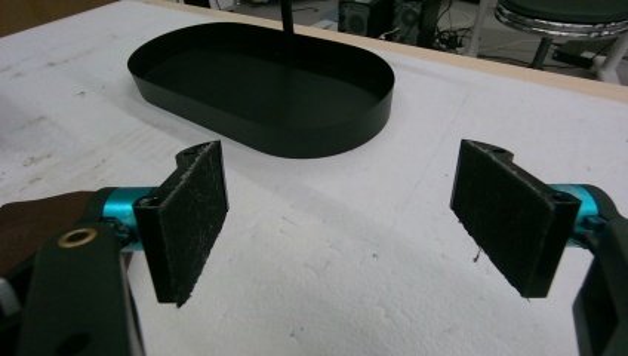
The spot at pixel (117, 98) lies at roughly 0.34 m from the camera.
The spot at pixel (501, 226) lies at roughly 0.09 m from the camera.
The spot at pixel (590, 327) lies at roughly 0.07 m from the camera.
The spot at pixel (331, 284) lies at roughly 0.18 m from the camera.
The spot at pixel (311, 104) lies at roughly 0.31 m from the camera.
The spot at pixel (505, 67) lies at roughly 0.35 m from the camera.
